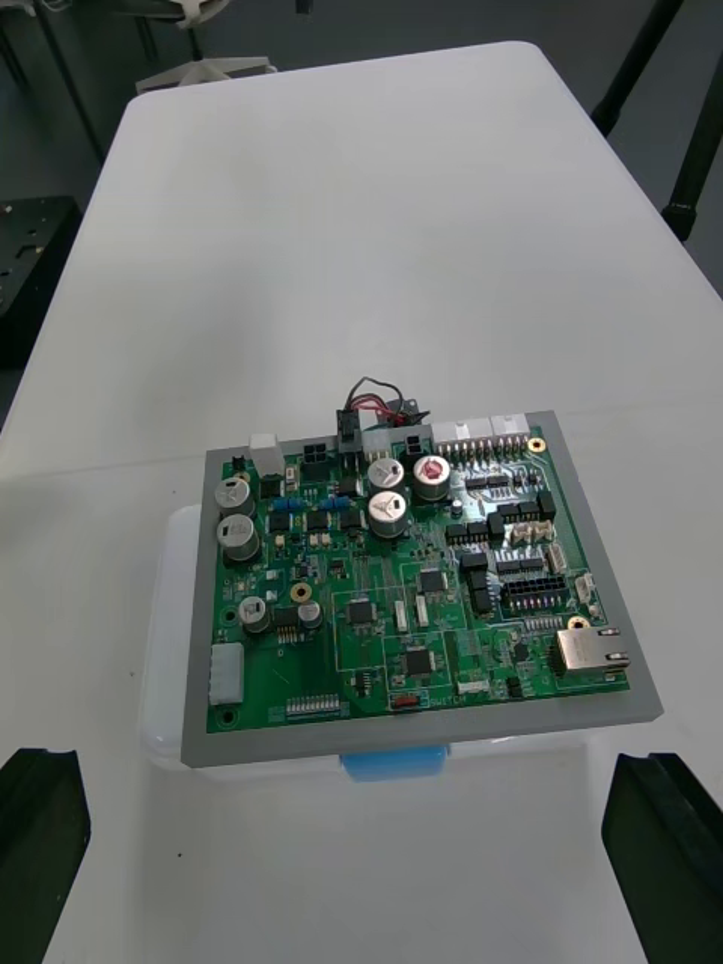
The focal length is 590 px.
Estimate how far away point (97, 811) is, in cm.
35.2
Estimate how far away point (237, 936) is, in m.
0.316
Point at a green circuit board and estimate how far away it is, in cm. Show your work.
Position in the image: (443, 610)
Opposite edges: (214, 597), (585, 560)
Apparent size = sqrt((585 - 214)^2 + (597 - 560)^2) = 373 px
Real size: about 17.1 cm
Distance from the camera = focal length * real size / apparent size = 590 * 17.1 / 373 = 27.0 cm
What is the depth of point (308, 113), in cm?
91.7
